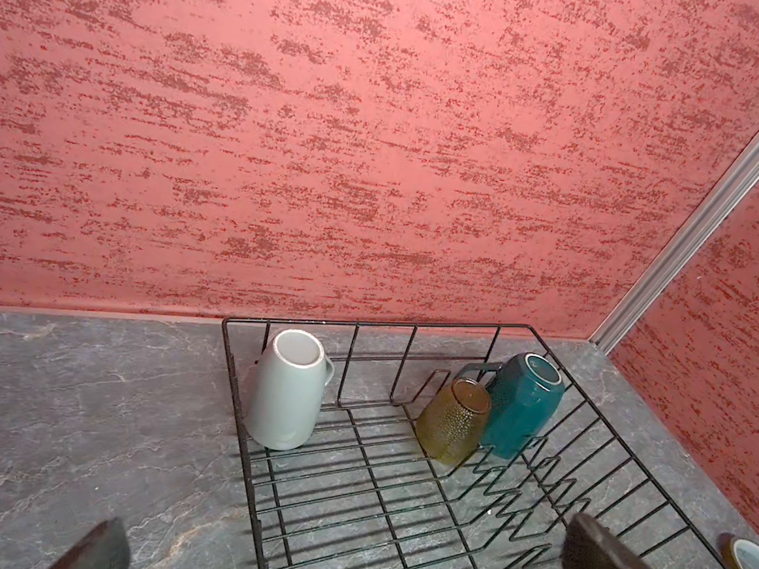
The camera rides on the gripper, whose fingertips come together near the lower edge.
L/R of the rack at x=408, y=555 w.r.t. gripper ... Right
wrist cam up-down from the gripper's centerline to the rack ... 346 mm down
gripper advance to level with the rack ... 230 mm
